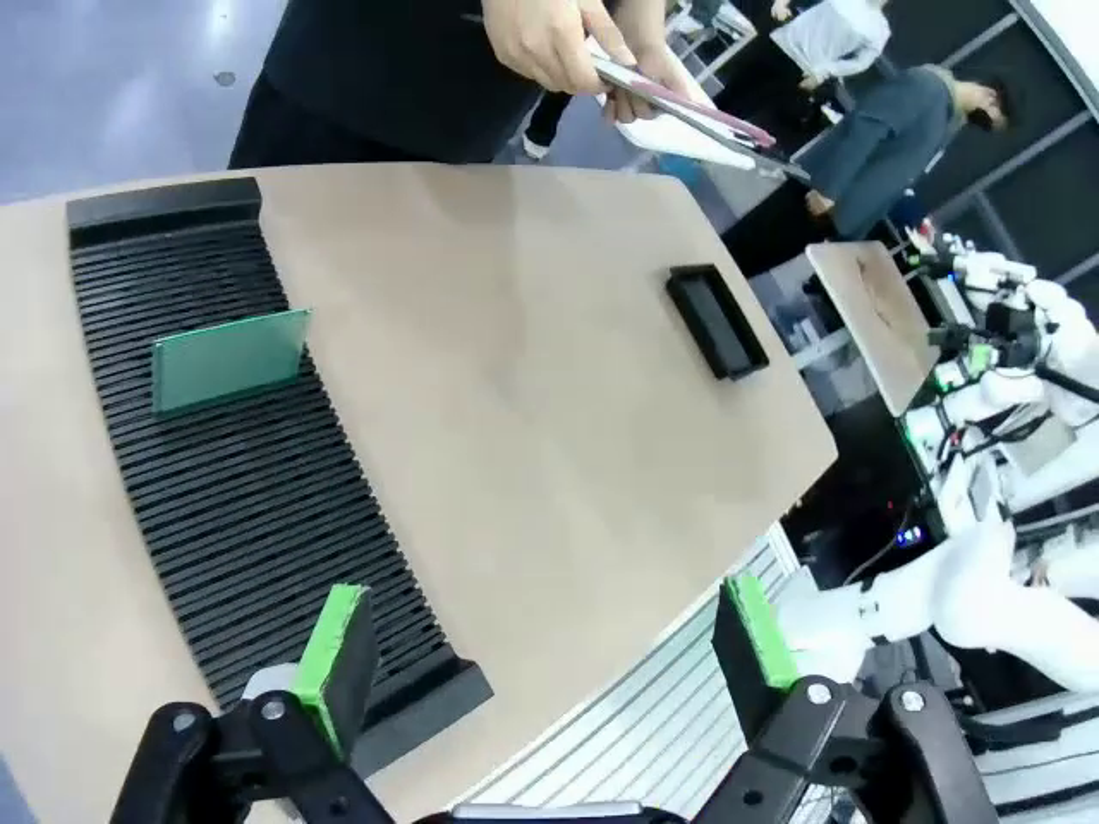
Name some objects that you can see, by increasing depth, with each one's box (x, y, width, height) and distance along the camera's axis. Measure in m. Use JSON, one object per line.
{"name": "green glass plate", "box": [153, 309, 158, 105], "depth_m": 0.395}
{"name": "black ribbed rack", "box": [69, 179, 422, 595], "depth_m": 0.400}
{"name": "black rectangular tray", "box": [666, 264, 103, 115], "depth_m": 0.932}

